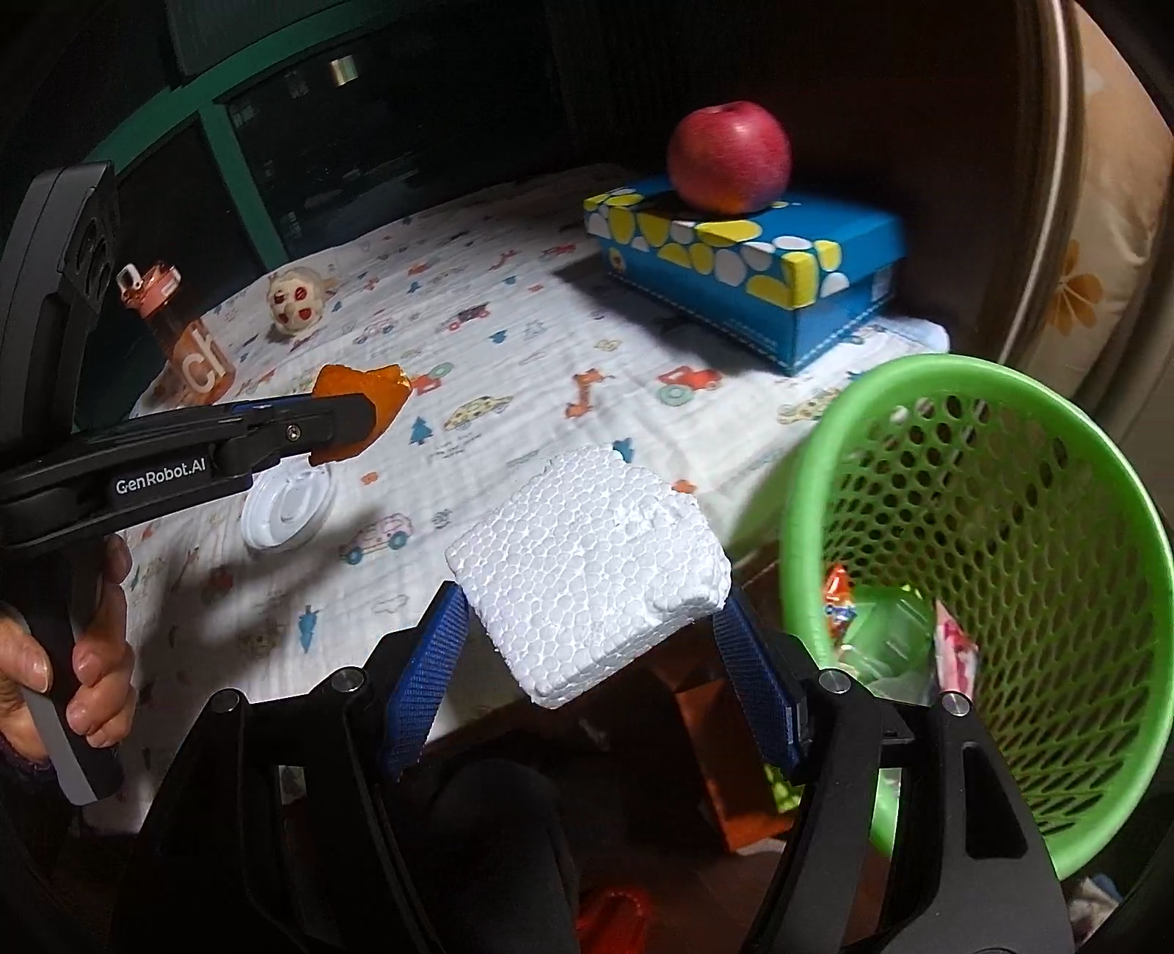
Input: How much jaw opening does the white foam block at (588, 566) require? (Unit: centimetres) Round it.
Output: approximately 6 centimetres
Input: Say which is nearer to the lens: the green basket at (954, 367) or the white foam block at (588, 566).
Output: the white foam block
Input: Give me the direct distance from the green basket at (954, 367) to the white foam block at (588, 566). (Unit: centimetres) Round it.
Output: approximately 23 centimetres
